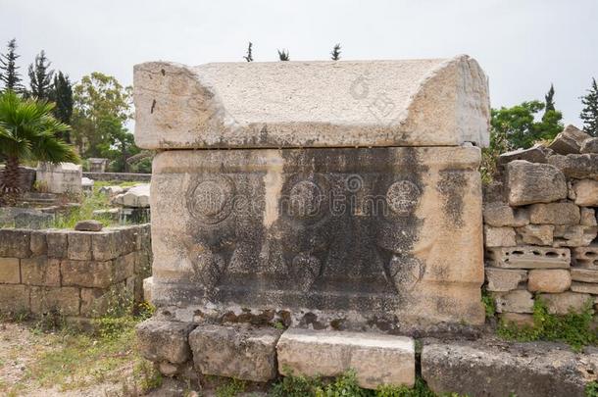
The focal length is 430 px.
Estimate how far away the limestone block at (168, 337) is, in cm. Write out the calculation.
Edges: (135, 329), (192, 329)
True size ≈ 35.2 cm
Apparent size = 192 - 135 = 57 px
Distance = focal length * true size / apparent size = 430 * 35.2 / 57 = 265.5 cm
